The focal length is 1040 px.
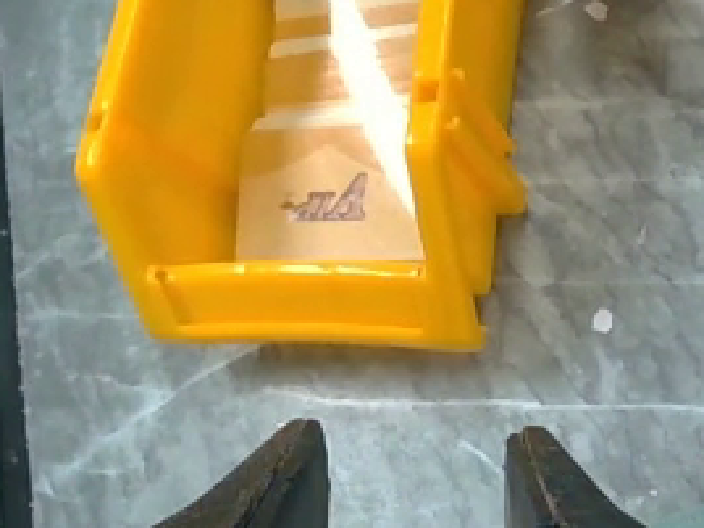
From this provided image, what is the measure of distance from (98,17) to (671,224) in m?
0.275

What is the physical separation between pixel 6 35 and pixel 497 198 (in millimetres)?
276

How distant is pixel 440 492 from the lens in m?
0.320

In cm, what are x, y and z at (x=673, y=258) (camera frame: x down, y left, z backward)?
(-0.2, -9.9, -31.2)

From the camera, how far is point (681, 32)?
0.336 metres

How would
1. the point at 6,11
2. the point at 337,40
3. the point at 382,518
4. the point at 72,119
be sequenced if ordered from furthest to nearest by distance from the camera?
the point at 6,11
the point at 72,119
the point at 337,40
the point at 382,518

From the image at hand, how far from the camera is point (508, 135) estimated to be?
1.149ft

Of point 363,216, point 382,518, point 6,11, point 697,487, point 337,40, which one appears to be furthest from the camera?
point 6,11

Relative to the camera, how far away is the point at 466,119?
0.289 meters

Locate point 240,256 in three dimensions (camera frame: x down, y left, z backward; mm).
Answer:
(-2, 38, -368)

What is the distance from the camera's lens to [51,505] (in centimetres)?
38.7

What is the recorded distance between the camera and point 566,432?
1.011 ft

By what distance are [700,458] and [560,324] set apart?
6.1 centimetres

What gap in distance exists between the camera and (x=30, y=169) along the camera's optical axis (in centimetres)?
45.4

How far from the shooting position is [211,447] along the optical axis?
0.364 meters

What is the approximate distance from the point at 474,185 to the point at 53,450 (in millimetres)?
197

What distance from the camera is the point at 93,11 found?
0.470 m

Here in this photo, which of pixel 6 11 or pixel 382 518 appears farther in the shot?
pixel 6 11

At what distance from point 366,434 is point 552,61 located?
0.466ft

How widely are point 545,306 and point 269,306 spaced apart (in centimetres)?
8.7

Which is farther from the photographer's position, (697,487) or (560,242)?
(560,242)

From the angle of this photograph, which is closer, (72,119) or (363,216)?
(363,216)

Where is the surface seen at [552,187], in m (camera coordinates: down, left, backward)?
(-0.025, -0.067, -0.338)
